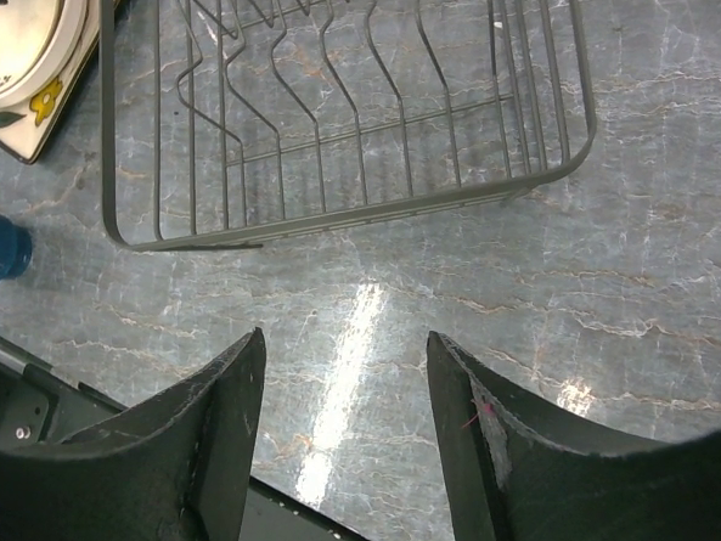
In this picture, how far from the camera is pixel (568, 415) in centimetres? Answer in a sentence.
Seen from the camera, pixel (568, 415) lies at a depth of 8.5 cm.

What's the distance between pixel (568, 415) and pixel (565, 328) in centimetres? Answer in a sentence.
Pixel (568, 415) and pixel (565, 328) are 21.7 cm apart.

Is pixel (272, 354) in excess of 50 cm from the lens?
No.

